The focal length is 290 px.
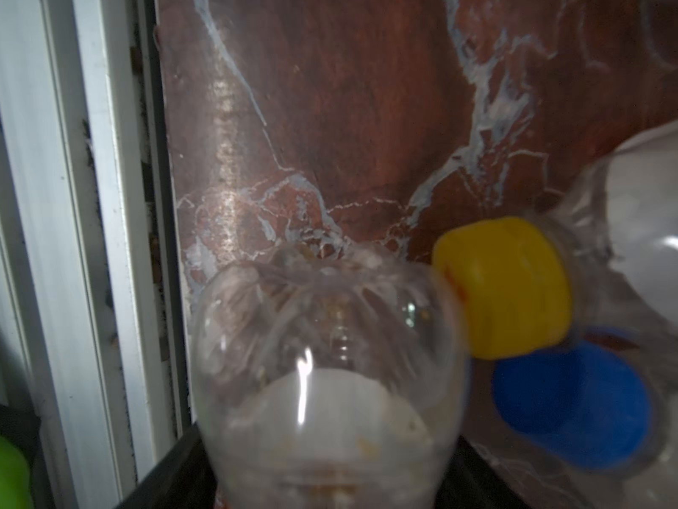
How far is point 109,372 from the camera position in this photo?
0.110m

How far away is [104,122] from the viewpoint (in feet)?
0.300

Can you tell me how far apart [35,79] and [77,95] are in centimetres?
1.4

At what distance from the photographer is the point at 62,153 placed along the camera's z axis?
0.093 metres

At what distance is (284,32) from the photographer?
0.089m

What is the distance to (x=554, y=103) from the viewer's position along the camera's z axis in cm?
9.6

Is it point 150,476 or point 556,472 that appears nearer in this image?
point 150,476

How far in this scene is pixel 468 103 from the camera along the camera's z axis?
0.312 feet

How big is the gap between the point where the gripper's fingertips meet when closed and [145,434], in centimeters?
8.0

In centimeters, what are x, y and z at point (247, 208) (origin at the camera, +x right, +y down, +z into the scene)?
(-3.3, -1.5, 9.9)

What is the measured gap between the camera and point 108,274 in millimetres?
104

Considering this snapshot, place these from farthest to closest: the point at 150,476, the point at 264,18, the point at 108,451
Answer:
the point at 108,451
the point at 264,18
the point at 150,476

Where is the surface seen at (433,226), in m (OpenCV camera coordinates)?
(0.032, -0.009, 0.102)

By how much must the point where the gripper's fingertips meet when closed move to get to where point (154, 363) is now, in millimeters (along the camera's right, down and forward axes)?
(-68, -9, 19)

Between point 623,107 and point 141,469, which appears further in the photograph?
point 141,469

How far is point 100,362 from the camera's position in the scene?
107 millimetres

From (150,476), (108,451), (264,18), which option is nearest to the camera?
(150,476)

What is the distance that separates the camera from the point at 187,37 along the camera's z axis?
8.9 centimetres

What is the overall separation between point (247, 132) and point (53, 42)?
2.66 inches

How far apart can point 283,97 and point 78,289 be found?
4.00 inches

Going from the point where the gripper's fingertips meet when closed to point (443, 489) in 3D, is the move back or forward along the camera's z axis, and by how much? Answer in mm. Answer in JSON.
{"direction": "back", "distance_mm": 19}

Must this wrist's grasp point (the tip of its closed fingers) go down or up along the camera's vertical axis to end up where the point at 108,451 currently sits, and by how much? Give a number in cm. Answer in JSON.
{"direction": "down", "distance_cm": 2.7}

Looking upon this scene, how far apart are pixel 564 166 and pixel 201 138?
4.78 inches

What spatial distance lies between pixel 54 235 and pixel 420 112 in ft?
0.446

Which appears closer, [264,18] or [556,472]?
[264,18]

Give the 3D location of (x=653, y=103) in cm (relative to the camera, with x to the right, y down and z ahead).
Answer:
(9.7, -4.4, 9.7)

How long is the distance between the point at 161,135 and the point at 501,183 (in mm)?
119
